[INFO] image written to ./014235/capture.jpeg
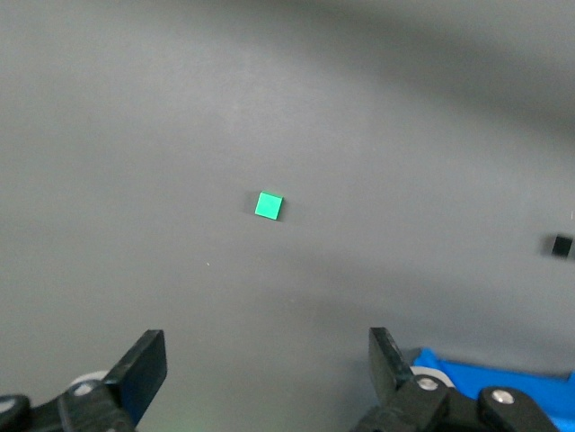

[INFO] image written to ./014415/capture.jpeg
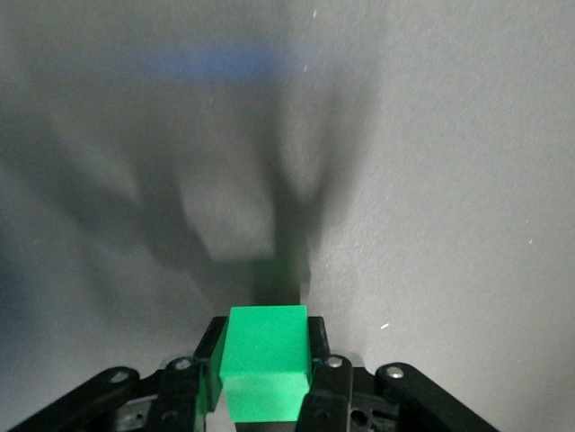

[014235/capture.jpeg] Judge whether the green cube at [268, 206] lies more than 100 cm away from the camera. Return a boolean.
False
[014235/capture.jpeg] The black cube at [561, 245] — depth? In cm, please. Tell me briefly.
58.1 cm or so.
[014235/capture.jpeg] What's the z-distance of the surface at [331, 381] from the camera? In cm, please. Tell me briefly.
Around 63.3 cm.
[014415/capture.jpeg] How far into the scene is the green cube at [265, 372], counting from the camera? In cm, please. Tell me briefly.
The depth is 12.7 cm.
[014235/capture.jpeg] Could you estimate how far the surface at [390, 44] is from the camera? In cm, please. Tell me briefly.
Roughly 54.0 cm.
